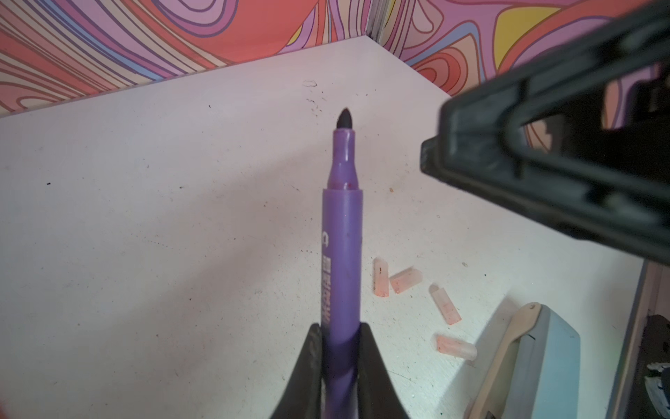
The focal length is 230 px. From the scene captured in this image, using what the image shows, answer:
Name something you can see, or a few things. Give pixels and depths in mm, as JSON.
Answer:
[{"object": "slim purple felt-tip pen", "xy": [342, 232], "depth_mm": 80}, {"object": "grey-blue stapler", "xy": [536, 362], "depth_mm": 209}, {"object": "white tabletop", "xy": [145, 217], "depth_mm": 273}]

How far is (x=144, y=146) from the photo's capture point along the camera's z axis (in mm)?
326

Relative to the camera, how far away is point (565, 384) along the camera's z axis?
0.649ft

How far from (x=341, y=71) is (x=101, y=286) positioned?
1.681 feet

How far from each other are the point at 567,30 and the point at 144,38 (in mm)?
713

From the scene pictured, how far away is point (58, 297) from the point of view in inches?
8.66

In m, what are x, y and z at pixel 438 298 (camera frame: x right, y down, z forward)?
(0.118, 0.101, 0.273)

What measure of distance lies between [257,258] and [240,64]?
0.389m

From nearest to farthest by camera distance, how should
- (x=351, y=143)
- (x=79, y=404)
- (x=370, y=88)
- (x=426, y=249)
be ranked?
(x=351, y=143) < (x=79, y=404) < (x=426, y=249) < (x=370, y=88)

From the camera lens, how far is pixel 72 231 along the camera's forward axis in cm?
25.2

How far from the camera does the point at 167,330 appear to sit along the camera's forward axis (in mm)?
220

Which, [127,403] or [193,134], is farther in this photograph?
[193,134]

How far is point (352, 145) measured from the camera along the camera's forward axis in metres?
0.084

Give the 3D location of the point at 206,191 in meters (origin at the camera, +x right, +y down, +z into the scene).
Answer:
(-0.171, -0.017, 0.304)

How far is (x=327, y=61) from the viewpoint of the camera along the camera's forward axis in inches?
20.79

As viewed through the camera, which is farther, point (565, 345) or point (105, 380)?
point (565, 345)

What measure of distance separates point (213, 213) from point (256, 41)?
1.297 feet

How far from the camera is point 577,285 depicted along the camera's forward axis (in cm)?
32.1
